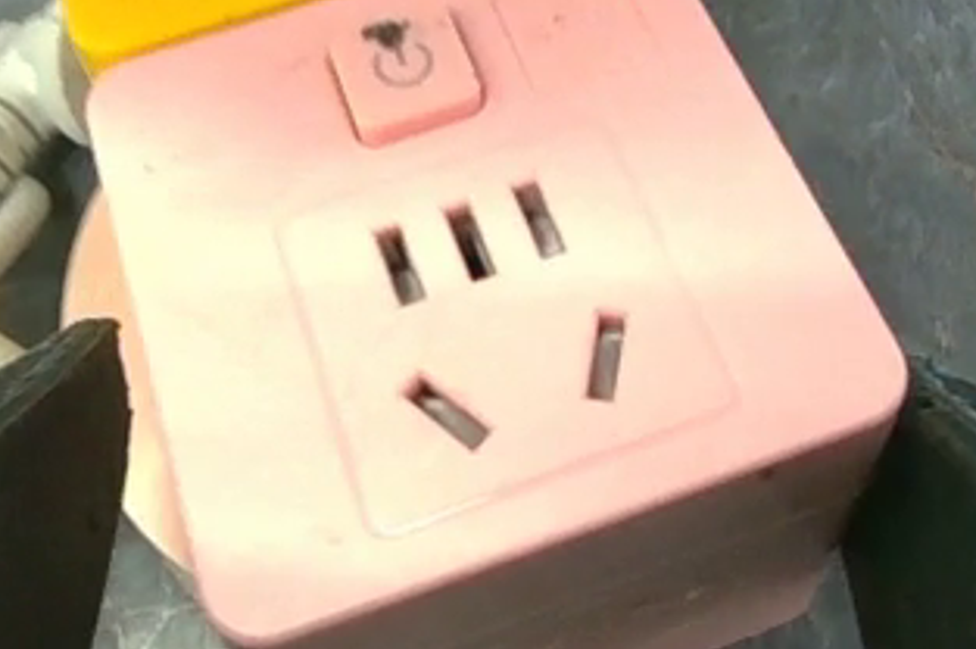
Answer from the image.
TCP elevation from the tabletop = 0.05 m.
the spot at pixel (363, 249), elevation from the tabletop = 0.09 m.
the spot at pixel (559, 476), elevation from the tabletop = 0.09 m.
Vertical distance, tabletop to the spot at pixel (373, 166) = 0.09 m.
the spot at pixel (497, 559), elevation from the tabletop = 0.09 m.
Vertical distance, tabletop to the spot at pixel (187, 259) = 0.09 m.
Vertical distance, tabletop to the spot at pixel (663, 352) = 0.09 m.
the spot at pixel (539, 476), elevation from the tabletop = 0.09 m.
